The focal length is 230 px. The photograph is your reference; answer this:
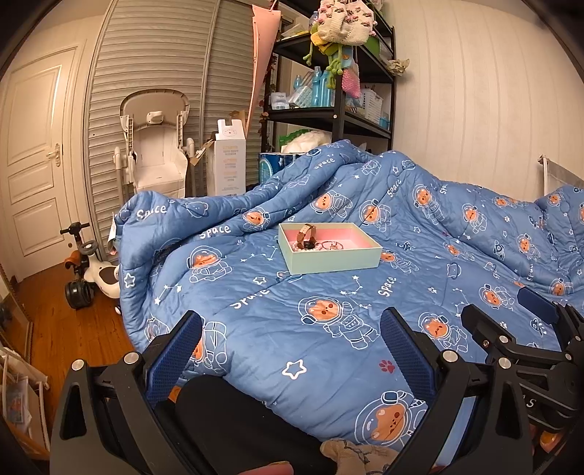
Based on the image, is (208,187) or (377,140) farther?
(377,140)

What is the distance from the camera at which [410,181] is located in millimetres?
616

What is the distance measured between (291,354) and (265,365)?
3.5 centimetres

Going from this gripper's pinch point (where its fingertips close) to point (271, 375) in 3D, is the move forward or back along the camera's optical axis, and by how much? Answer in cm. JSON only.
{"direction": "forward", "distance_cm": 9.5}

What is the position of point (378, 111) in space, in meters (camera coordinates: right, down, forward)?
(0.558, -0.863, 1.181)

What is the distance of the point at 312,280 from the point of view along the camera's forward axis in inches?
16.29

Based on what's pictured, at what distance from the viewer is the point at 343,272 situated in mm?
441

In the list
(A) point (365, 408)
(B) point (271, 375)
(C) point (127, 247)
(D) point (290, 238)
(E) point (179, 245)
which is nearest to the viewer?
(A) point (365, 408)

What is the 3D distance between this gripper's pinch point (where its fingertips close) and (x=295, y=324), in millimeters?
182

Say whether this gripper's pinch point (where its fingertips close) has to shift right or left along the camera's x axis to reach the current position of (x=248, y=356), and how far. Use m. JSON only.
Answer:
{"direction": "left", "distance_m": 0.052}

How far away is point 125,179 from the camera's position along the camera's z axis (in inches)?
40.59

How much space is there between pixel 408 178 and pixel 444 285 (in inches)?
14.50

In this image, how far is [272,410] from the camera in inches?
8.36

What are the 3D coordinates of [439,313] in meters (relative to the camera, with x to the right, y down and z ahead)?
(0.268, 0.123, 0.330)

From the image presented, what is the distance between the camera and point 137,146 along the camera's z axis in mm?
1054

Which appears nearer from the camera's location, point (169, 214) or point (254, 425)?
point (254, 425)

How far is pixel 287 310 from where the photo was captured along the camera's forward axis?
0.325 metres

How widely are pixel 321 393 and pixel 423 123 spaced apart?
1.668 meters

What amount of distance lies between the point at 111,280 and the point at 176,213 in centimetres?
97.2

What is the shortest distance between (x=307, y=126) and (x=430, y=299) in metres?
1.274

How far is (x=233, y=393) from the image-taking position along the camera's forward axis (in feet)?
0.771

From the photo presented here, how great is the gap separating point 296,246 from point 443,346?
381 millimetres

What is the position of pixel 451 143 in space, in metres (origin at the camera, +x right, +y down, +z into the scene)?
(1.073, -0.688, 1.104)

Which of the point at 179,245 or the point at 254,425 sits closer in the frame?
the point at 254,425

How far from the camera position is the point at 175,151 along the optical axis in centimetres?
124.5

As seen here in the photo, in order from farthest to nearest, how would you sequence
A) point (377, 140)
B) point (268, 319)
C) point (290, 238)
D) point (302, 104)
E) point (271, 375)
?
point (377, 140), point (302, 104), point (290, 238), point (268, 319), point (271, 375)

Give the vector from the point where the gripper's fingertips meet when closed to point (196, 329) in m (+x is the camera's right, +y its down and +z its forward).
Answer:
(-0.048, 0.008, -0.030)
